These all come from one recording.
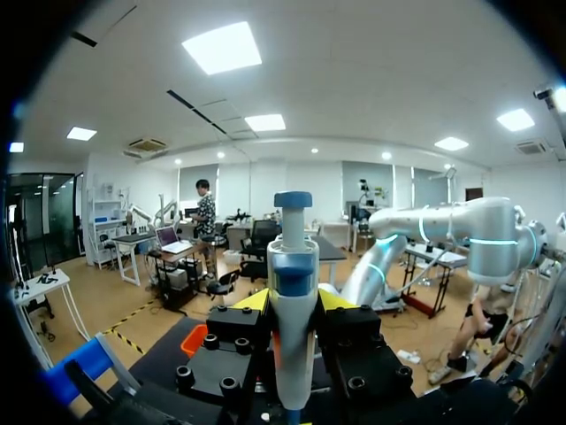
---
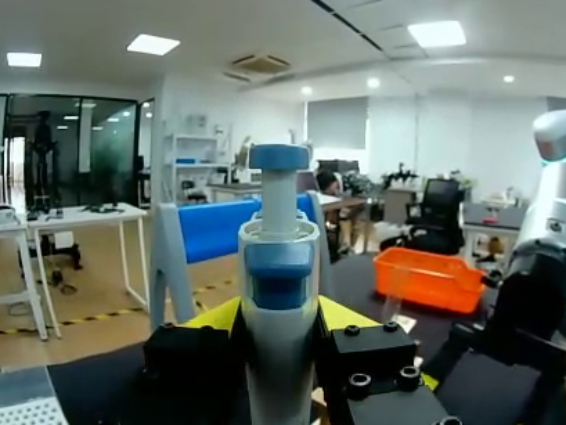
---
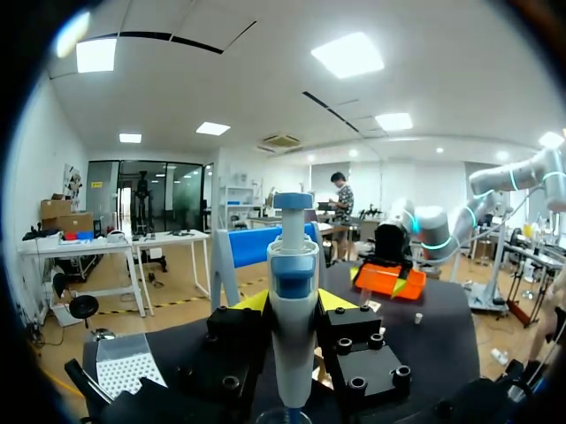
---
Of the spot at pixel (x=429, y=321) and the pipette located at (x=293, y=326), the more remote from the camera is the spot at pixel (x=429, y=321).
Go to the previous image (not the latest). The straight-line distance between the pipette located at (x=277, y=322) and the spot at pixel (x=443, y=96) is 5.66 metres.
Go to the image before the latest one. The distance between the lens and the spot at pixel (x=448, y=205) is 3.10 metres.
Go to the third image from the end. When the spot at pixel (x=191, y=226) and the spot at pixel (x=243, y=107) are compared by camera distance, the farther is the spot at pixel (x=191, y=226).
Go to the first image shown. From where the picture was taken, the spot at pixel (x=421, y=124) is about 2.21 metres away.
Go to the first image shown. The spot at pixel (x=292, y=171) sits 5.09 metres from the camera.
